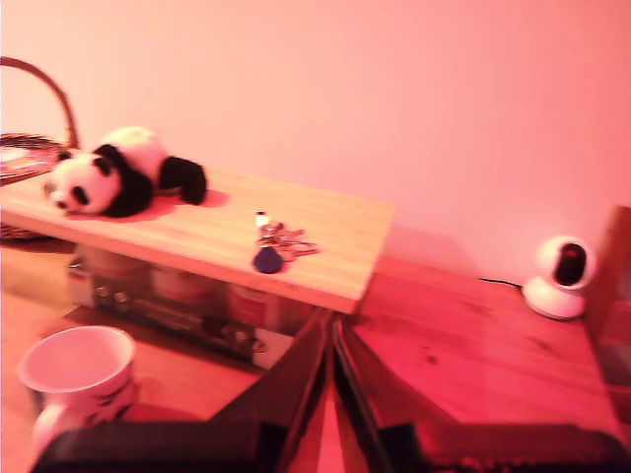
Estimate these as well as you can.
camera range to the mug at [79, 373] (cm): 41.0
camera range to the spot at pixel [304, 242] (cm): 49.9
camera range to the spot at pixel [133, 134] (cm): 55.7
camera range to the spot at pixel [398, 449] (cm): 6.1
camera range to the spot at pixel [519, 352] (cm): 59.9
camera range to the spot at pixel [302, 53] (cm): 73.3
